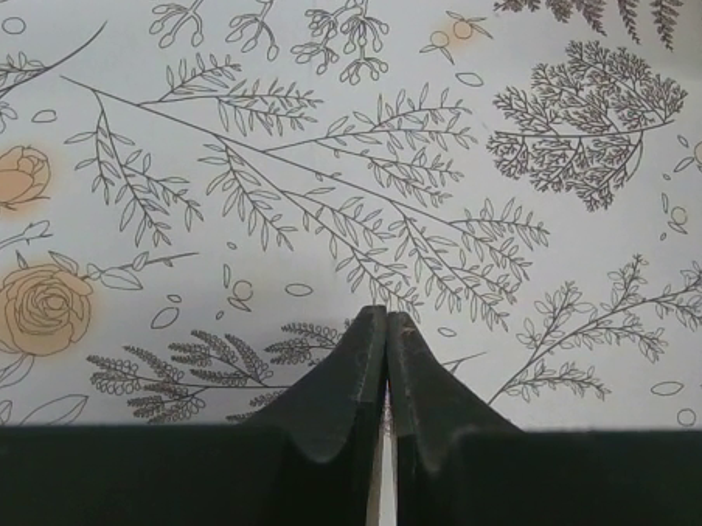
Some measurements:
| depth at the point at (x=92, y=255) | 183 mm |
| the point at (x=510, y=44) distance from lens | 203 mm |
| distance camera to the point at (x=631, y=28) | 208 mm |
| depth of the point at (x=241, y=331) | 184 mm |
| the point at (x=78, y=418) observed depth | 177 mm |
